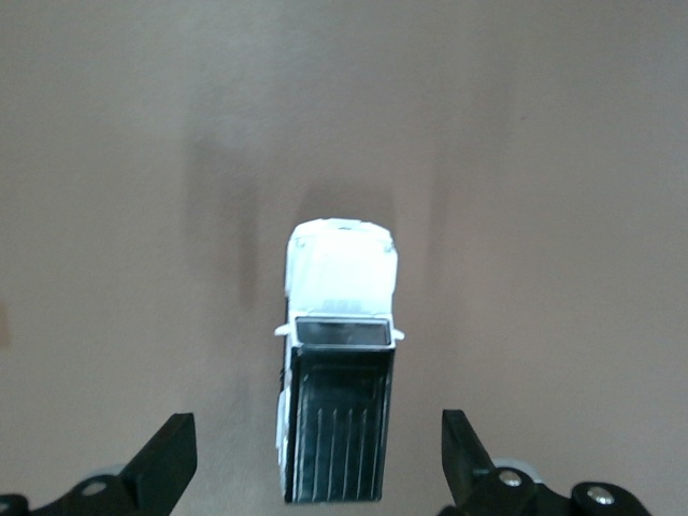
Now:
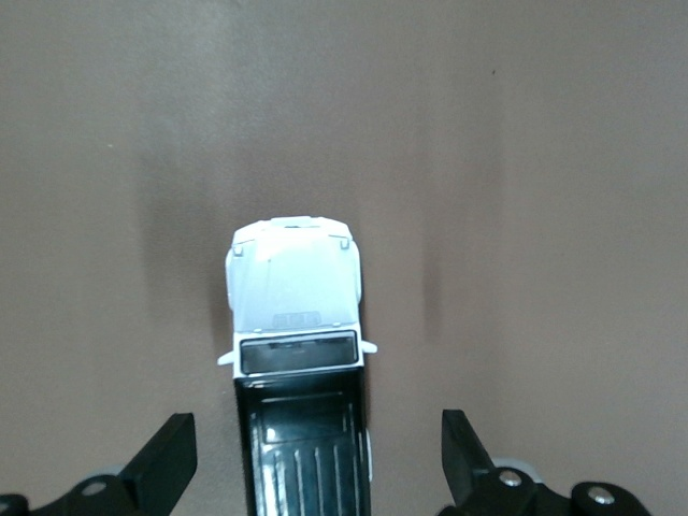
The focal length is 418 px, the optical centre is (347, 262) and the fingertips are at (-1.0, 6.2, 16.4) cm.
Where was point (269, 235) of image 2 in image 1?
[326, 233]
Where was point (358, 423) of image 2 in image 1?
[383, 395]
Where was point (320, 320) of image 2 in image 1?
[361, 308]
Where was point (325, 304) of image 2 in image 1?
[366, 296]
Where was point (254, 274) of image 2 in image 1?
[312, 264]
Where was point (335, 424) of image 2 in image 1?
[366, 392]
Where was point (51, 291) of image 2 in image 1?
[109, 266]
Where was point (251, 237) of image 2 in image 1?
[311, 232]
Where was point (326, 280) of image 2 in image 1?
[367, 274]
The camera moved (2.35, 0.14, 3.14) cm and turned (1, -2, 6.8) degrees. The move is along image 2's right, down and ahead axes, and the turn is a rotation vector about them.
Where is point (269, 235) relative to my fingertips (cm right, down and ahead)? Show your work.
Same point in image 1: (326, 233)
Lens distortion: small
Without the rotation = (326, 233) rotated by (-1, 2, -6.8) degrees = (338, 242)
Parallax in x = 338 − 269 = 69 px
Pixels from centre = 338 − 347 = -9 px
Depth = (focal length × move right − pixels from centre × move ahead) / parallax = (418 × 2.35 − (-9) × 3.14) / 69 = (982.3 − (-28.26)) / 69 = 1010.56 / 69 = 14.6 cm
Right of the camera = (x − centre x) × depth / focal length = (269 − 347) × 14.6 / 418 = -2.7 cm
Down from the camera = (y − centre y) × depth / focal length = (235 − 262) × 14.6 / 418 = -0.9 cm
From the fingertips = (right, down, depth) − fingertips = (-2.7, -0.9, 14.6) − (-1.0, 6.2, 16.4) = (-1.7, -7.1, -1.8) cm
If I closed now, would that point be between the fingertips? no
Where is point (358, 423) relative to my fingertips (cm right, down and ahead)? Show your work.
Same point in image 1: (383, 395)
Lens distortion: small
Without the rotation = (383, 395) rotated by (-1, 2, -6.8) degrees = (414, 398)
Parallax in x = 414 − 358 = 56 px
Pixels from centre = 414 − 347 = 67 px
Depth = (focal length × move right − pixels from centre × move ahead) / parallax = (418 × 2.35 − 67 × 3.14) / 56 = (982.3 − 210.38) / 56 = 771.92 / 56 = 13.8 cm
Right of the camera = (x − centre x) × depth / focal length = (358 − 347) × 13.8 / 418 = 0.4 cm
Down from the camera = (y − centre y) × depth / focal length = (423 − 262) × 13.8 / 418 = 5.3 cm
From the fingertips = (right, down, depth) − fingertips = (0.4, 5.3, 13.8) − (-1.0, 6.2, 16.4) = (1.4, -0.9, -2.6) cm
If I closed now, would that point be between the fingertips? maybe
